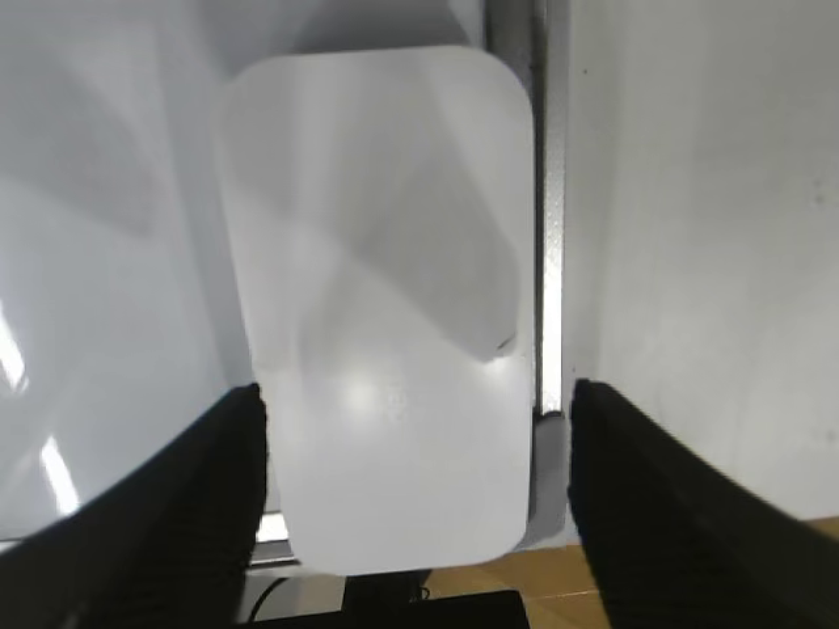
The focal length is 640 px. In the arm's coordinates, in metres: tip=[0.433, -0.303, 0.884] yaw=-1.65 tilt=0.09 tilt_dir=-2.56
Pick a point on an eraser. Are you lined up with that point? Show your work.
Eraser: pixel (382, 302)
Spot straight below the gripper: (408, 358)
Offset right in the picture: about -0.005 m
Offset up in the picture: about 0.014 m
Picture right, in the arm's axes = (cos(yaw), sin(yaw)) = (cos(-1.65), sin(-1.65)) = (-0.079, -0.997)
Picture up, in the arm's axes = (-sin(yaw), cos(yaw)) = (0.997, -0.079)
Move = offset right * picture right + offset up * picture up = -0.005 * (-0.079, -0.997) + 0.014 * (0.997, -0.079) = (0.014, 0.004) m
Target = tip + move = (0.433, -0.303) + (0.014, 0.004) = (0.447, -0.299) m
Distance to move = sqrt(0.014^2 + 0.004^2) = 0.015 m
Lined up (within 0.02 m)? 0.015 < 0.02, so yes
